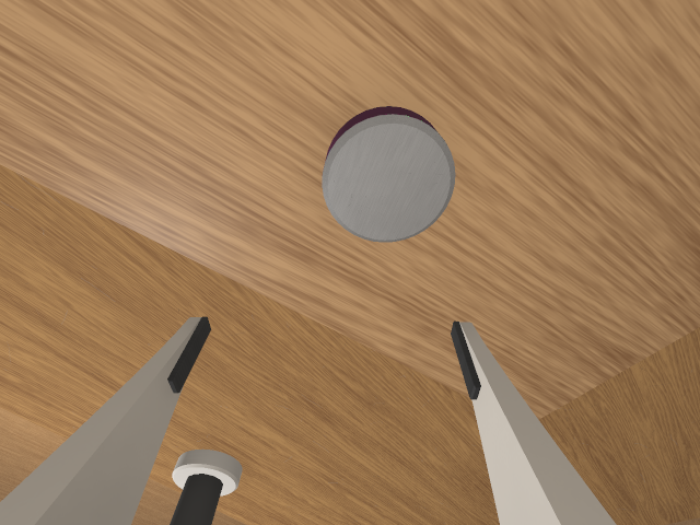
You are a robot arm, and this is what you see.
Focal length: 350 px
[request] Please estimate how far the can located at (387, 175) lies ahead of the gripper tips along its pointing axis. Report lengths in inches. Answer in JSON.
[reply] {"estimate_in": 4.4}
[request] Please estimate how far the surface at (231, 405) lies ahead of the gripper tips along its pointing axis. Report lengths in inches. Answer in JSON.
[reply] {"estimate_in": 5.9}
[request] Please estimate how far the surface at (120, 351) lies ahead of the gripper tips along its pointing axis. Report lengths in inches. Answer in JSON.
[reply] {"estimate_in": 5.8}
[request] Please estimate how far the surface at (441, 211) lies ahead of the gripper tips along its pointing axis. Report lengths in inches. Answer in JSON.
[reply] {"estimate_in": 4.5}
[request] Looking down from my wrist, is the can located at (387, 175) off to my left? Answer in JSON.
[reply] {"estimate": false}
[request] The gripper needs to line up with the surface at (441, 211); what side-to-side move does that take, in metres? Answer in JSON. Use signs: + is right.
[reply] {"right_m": 0.065}
